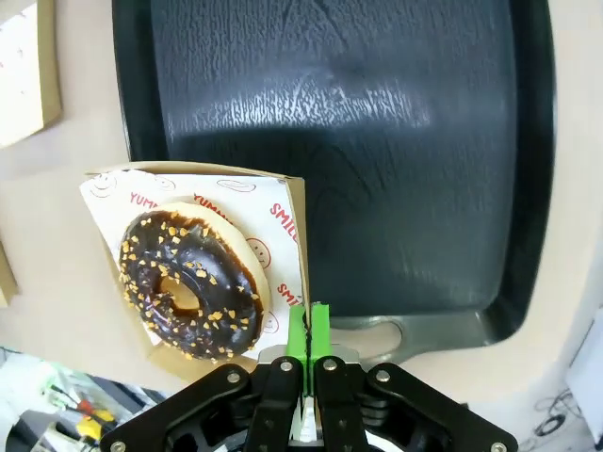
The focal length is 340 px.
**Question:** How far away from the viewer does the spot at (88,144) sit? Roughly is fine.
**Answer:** 24 cm.

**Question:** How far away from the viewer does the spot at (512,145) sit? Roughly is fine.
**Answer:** 20 cm.

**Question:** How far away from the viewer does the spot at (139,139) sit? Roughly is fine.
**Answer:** 22 cm.

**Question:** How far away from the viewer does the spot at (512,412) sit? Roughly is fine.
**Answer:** 149 cm.

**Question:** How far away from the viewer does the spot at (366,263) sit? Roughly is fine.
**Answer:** 25 cm.

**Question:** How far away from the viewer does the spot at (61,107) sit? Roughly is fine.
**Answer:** 23 cm.

